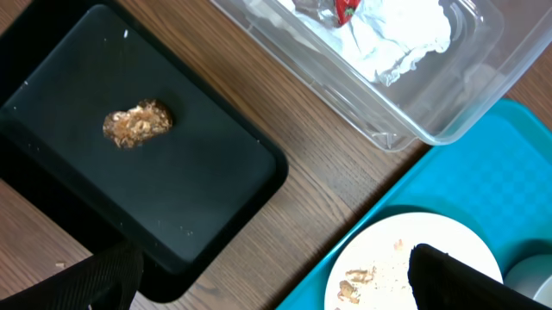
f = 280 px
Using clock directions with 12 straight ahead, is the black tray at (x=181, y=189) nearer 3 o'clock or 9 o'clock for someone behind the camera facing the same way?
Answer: 9 o'clock
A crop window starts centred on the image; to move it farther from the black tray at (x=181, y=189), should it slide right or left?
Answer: Right
